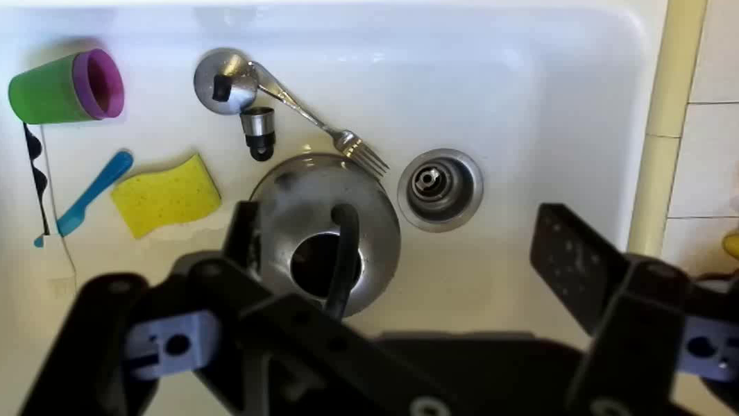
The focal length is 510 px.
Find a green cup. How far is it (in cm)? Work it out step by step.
Pixel: (47, 93)
Edges: (61, 57), (70, 122)
Size in pixels = sqrt((70 - 61)**2 + (122 - 57)**2) = 66 px
Actual size ~ 6.7 cm
Distance from the camera = focal length * actual size / size in pixels = 510 * 6.7 / 66 = 51.8 cm
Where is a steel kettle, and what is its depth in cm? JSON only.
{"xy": [297, 193], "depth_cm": 56.2}
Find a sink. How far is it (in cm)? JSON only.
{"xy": [553, 42], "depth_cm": 56.1}
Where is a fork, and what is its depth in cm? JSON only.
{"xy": [307, 113], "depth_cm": 60.7}
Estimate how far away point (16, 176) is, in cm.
60.5
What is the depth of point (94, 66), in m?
0.549
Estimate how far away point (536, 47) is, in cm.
58.4
